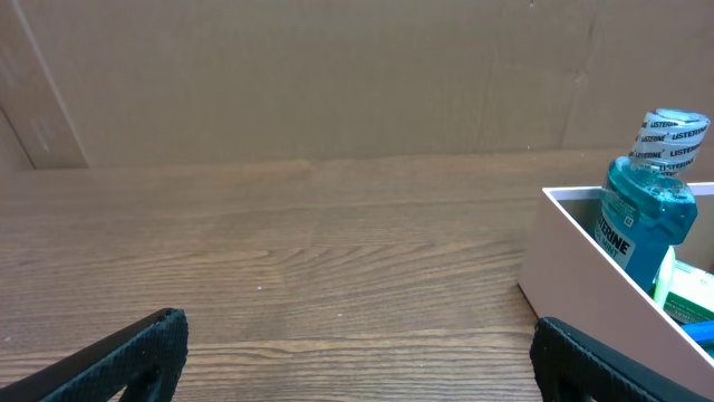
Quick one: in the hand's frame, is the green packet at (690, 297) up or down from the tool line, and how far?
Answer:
down by 0.123 m
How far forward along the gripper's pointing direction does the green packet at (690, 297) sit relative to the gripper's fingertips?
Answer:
0.155 m
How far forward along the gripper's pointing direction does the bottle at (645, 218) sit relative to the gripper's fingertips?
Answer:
0.130 m
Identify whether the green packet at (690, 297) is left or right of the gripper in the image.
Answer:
right
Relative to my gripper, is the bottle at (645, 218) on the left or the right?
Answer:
right
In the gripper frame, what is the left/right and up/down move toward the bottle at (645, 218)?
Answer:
right by 0.183 m and down by 0.037 m
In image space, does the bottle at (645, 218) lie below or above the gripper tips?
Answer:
above
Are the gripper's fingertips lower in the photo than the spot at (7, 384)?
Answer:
no
